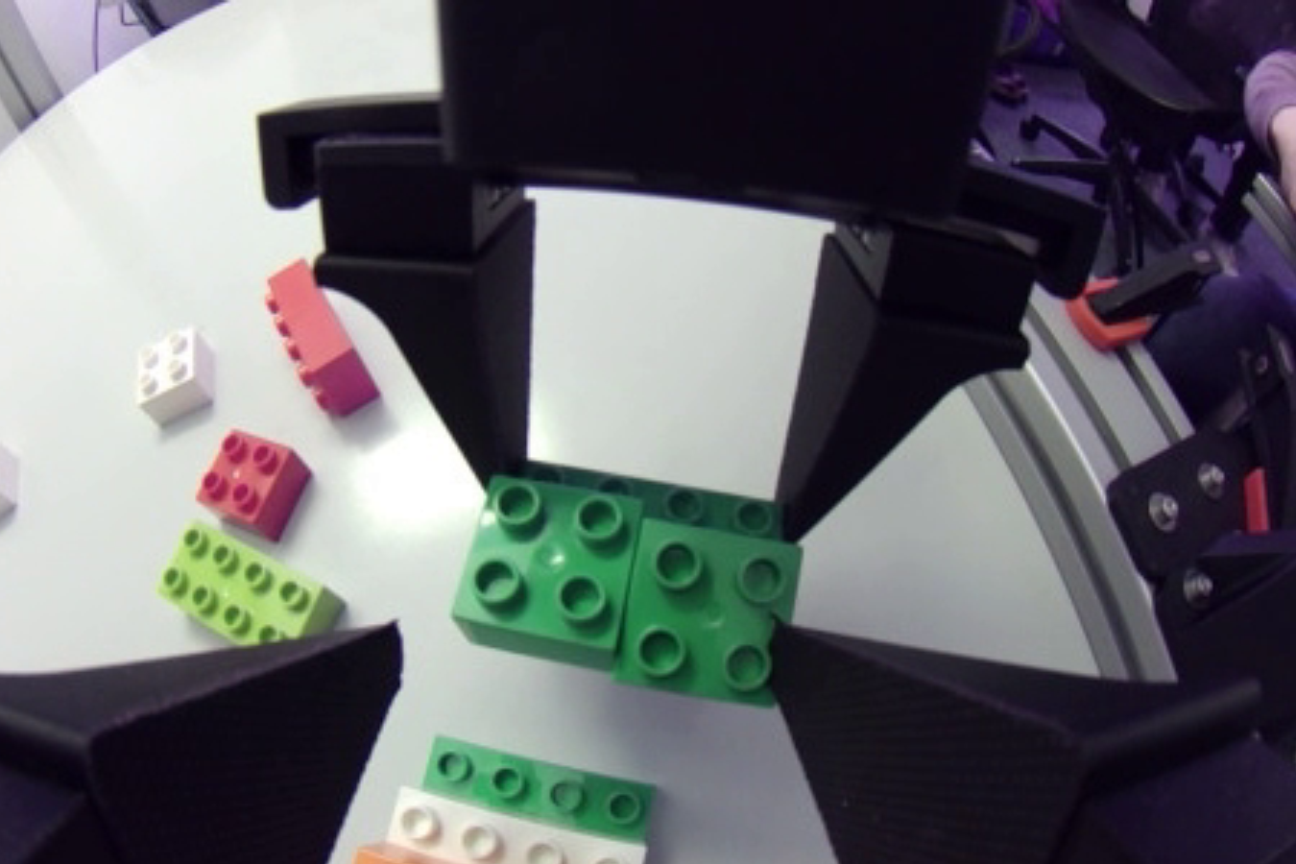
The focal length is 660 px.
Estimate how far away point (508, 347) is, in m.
0.131
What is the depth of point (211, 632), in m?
0.205
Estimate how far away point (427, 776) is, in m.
0.165
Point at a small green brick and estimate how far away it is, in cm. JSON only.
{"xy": [537, 790], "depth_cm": 16.1}
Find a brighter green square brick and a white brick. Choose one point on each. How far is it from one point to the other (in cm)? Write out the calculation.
Brighter green square brick: pixel (542, 586), depth ≈ 12.0 cm
White brick: pixel (557, 859), depth ≈ 13.3 cm
Offset in the image plane ≈ 6.9 cm
Depth offset = 13.3 - 12.0 = 1.3 cm
Straight-line distance = sqrt(offset in the image plane^2 + depth offset^2) = sqrt(6.9^2 + 1.3^2) = 7.0 cm
